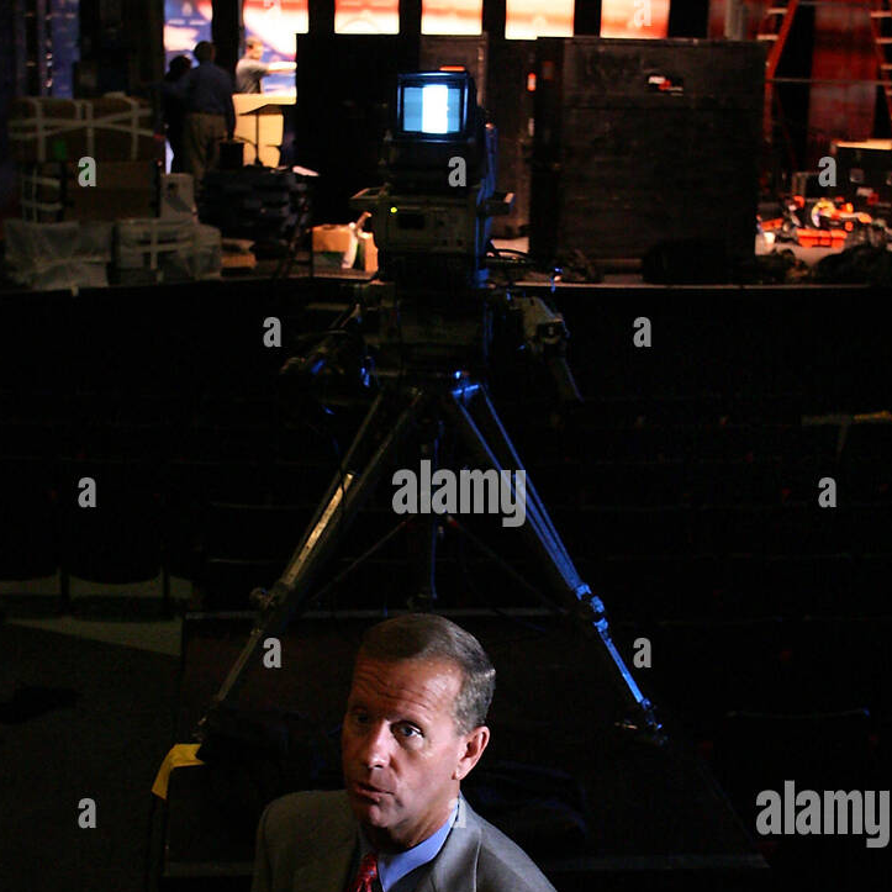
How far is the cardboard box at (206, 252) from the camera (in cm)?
1011.7
